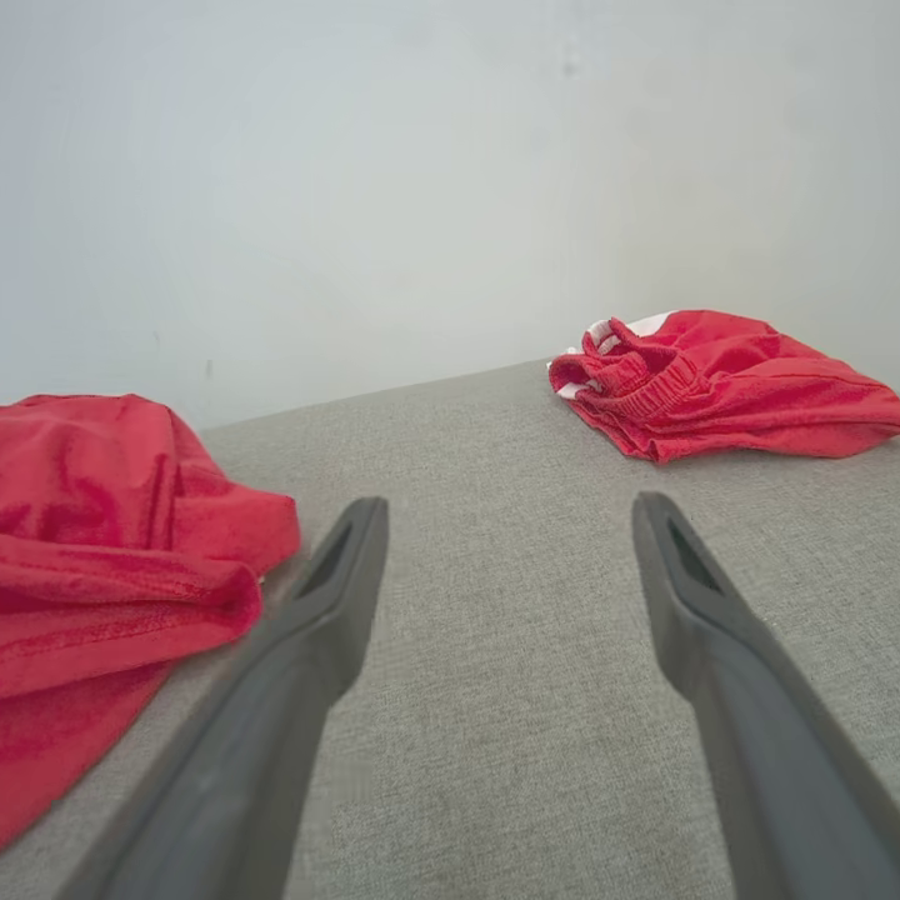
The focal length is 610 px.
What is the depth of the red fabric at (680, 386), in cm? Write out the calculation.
Real size ≈ 18.0 cm
Opposite edges: (555, 390), (874, 381)
Apparent size = √((874 - 555)² + (390 - 381)²) = 319 px
Depth = focal length · real size / apparent size = 610 · 18.0 / 319 = 34.4 cm
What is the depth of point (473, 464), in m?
0.34
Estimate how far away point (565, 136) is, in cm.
55.2
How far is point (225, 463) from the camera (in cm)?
37.8
